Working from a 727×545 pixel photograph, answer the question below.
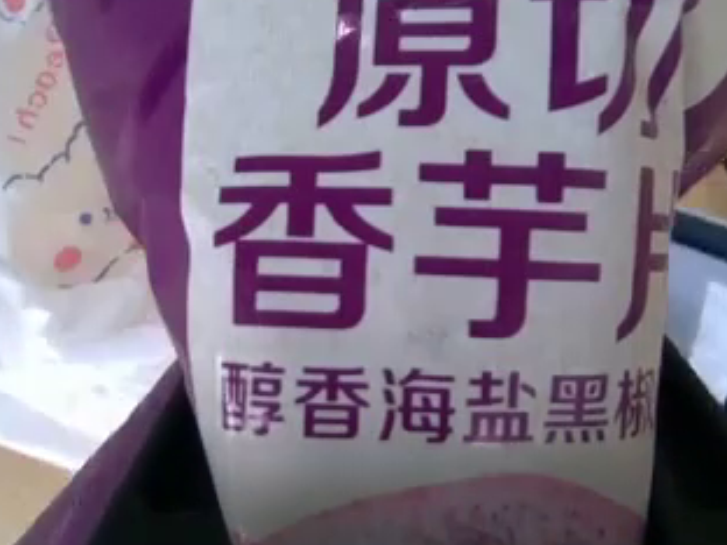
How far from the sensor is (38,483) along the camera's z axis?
37.7 cm

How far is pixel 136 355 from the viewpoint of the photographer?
0.834 feet

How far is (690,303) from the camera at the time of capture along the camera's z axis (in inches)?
8.94

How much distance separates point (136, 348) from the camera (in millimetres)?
252

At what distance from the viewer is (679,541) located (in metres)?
0.072

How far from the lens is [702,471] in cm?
8.3

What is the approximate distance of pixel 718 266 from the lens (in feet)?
0.743
